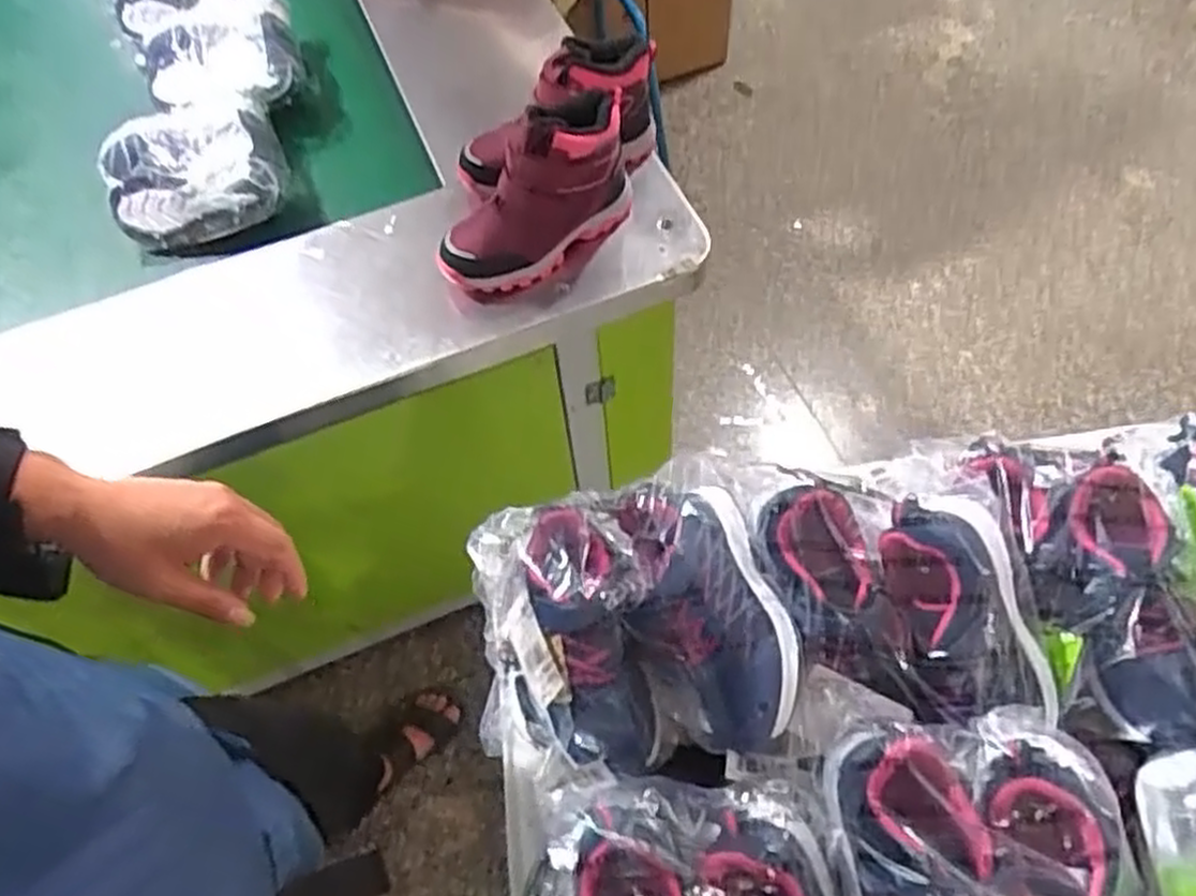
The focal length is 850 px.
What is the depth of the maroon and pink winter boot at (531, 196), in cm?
86.3
